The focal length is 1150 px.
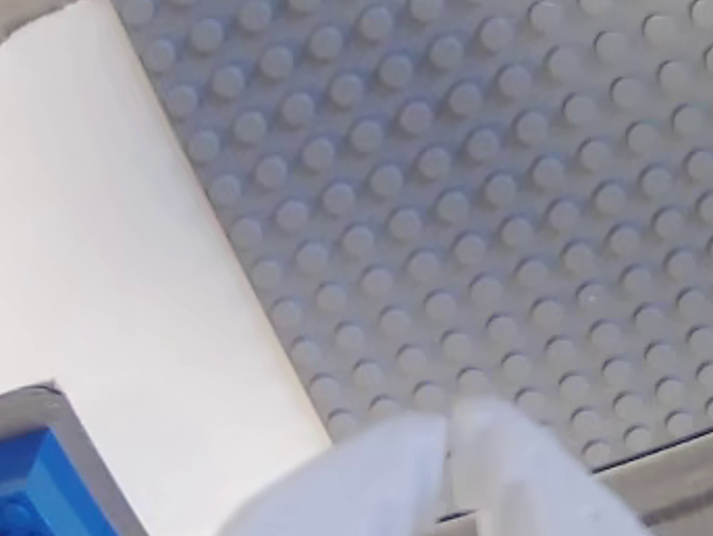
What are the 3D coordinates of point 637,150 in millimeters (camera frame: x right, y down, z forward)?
(45, -18, 177)

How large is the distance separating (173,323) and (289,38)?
0.06 meters

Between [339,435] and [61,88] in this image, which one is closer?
[61,88]

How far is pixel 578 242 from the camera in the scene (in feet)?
0.61

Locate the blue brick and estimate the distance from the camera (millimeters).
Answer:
[7,532], 194 millimeters

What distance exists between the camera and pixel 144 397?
20.3 centimetres

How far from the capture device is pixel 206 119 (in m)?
0.18

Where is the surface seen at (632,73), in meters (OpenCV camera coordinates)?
(0.043, -0.030, 0.172)

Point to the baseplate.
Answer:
[564,127]

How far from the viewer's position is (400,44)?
0.560ft

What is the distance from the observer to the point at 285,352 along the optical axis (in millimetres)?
197

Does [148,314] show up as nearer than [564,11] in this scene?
No

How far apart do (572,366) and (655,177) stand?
0.04 m

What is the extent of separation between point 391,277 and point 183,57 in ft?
0.16

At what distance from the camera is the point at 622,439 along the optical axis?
20.5cm

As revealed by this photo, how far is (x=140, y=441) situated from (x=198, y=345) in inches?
0.98

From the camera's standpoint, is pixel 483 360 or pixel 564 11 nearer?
pixel 564 11

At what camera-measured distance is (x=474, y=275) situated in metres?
0.19

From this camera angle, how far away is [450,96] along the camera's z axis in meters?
0.17
